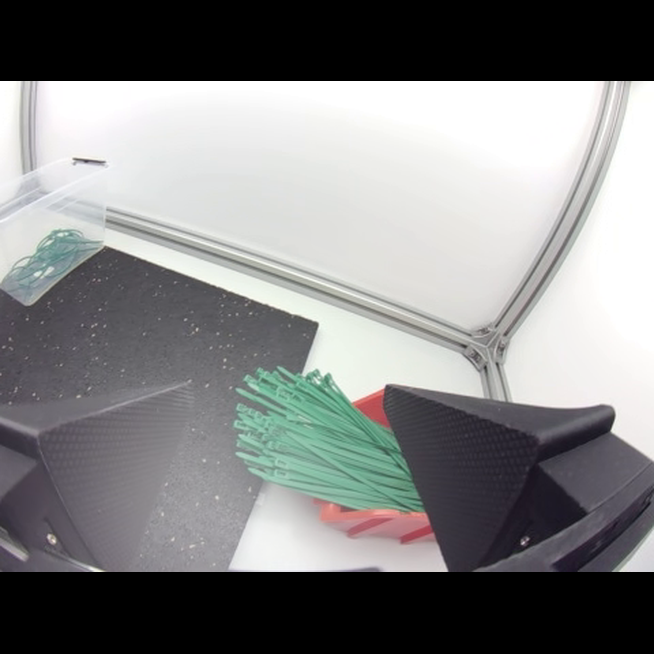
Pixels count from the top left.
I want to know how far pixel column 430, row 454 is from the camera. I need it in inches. Approximately 3.0 in
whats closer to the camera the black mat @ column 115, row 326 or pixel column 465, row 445 Pixel column 465, row 445
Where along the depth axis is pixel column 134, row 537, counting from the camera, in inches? Approximately 2.2 in
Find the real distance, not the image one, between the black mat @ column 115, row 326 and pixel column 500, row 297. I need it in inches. Approximately 28.0 in
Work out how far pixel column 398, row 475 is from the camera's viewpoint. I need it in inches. Approximately 12.7 in
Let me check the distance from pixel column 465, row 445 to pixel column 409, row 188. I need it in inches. Approximately 20.1 in
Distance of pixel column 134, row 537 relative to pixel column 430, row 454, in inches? Approximately 3.3 in
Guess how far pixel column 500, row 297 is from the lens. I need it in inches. Approximately 22.6 in
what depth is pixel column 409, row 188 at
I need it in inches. Approximately 19.1 in
